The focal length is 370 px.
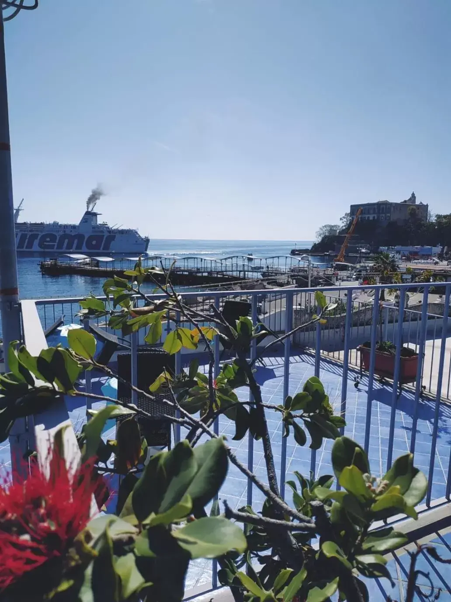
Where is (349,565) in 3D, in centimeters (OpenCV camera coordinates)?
(15, 32, 44)

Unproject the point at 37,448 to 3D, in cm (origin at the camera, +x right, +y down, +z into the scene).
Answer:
(-29, 23, 57)

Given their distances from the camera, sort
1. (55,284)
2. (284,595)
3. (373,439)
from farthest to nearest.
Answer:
(55,284) > (373,439) > (284,595)

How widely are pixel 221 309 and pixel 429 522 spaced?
1.48m

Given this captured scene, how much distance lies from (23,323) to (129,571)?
3.85ft

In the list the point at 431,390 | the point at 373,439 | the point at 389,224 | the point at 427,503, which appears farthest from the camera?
the point at 389,224

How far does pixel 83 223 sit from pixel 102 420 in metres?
50.8

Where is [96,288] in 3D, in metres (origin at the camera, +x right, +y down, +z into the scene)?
(-11.91, -1.15, 33.88)

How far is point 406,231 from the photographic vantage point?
5678 centimetres

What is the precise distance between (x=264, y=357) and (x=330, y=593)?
5.89 m

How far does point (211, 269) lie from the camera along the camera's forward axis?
36.6m

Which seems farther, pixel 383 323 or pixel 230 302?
pixel 383 323

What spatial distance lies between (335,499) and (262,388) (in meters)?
4.78

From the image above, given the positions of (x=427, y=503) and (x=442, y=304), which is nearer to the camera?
(x=427, y=503)

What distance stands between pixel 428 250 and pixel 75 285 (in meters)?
43.1

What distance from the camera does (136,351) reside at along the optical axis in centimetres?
149

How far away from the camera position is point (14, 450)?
100cm

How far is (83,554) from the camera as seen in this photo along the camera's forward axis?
0.91 ft

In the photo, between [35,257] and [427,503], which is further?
[35,257]

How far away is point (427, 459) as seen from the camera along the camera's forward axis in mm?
3500

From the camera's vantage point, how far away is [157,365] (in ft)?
7.78

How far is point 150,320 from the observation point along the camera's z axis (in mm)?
917

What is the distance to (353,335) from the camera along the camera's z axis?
7.55m
